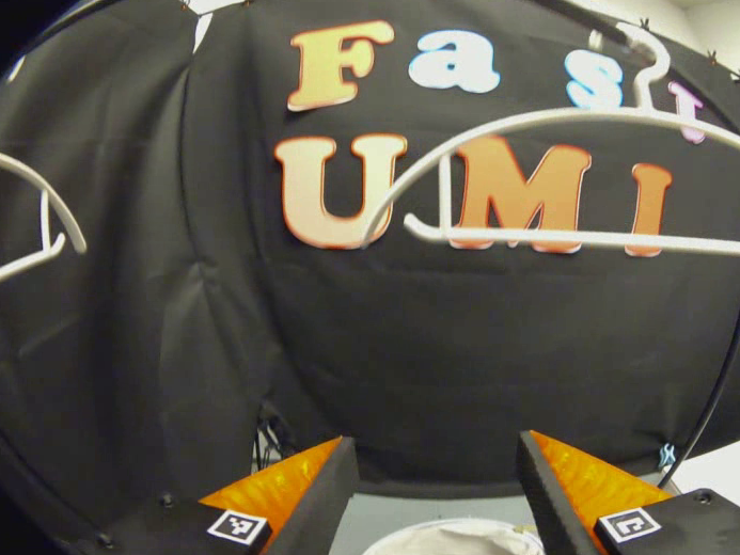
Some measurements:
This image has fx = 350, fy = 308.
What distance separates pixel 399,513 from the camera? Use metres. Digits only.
1.088
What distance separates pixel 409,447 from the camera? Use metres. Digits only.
1.056
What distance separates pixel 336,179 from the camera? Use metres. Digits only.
0.849
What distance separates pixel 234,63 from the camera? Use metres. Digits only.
0.780
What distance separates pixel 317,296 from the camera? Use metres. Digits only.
0.935
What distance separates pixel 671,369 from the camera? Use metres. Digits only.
0.843
